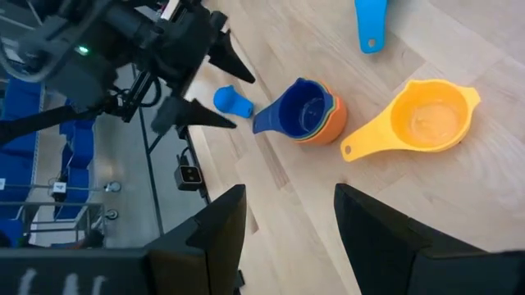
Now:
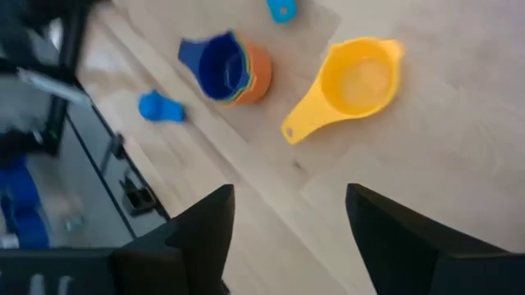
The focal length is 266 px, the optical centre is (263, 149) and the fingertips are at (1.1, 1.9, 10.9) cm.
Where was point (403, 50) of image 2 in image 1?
[479, 99]
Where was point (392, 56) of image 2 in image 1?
[467, 103]
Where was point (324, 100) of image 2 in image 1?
[390, 127]
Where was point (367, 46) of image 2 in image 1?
[444, 88]
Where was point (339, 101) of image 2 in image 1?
[404, 132]
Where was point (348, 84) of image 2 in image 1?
[417, 120]
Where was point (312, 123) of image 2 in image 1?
[372, 146]
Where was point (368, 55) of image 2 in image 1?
[444, 98]
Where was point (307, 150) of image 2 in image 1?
[359, 171]
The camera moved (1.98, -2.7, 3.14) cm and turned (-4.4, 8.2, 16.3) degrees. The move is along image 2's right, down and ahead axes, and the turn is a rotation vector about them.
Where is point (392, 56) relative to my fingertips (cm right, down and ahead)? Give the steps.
Match in image 1: (467, 103)
Lens distortion: small, but there's too little parallax to triangulate reliably
Depth by eye ≈ 21.5 cm
Right of the camera = (x - centre x) * depth / focal length = (392 - 263) * 21.5 / 266 = 10.4 cm
Down from the camera = (y - centre y) * depth / focal length = (56 - 149) * 21.5 / 266 = -7.5 cm
Offset = (right, down, depth) - fingertips = (10.4, -7.5, 21.5) - (1.1, 1.9, 10.9) = (9.3, -9.4, 10.6) cm
Between the fingers? no
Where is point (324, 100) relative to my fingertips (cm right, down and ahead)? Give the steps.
Match in image 1: (390, 127)
Lens distortion: small
Corrected for the turn = (390, 127) rotated by (4.4, -8.2, -16.3) degrees = (334, 80)
Parallax in y = 80 - 100 = -20 px
Pixels from centre = 80 - 149 = -69 px
Depth = (focal length * move down - pixels from centre * move ahead) / parallax = (266 * (-2.7) - (-69) * 3.14) / (-20) = (-718.2 - (-216.66)) / (-20) = -501.54 / (-20) = 25.1 cm
Right of the camera = (x - centre x) * depth / focal length = (324 - 263) * 25.1 / 266 = 5.8 cm
Down from the camera = (y - centre y) * depth / focal length = (100 - 149) * 25.1 / 266 = -4.6 cm
Offset = (right, down, depth) - fingertips = (5.8, -4.6, 25.1) - (1.1, 1.9, 10.9) = (4.7, -6.5, 14.2) cm
Between the fingers? no
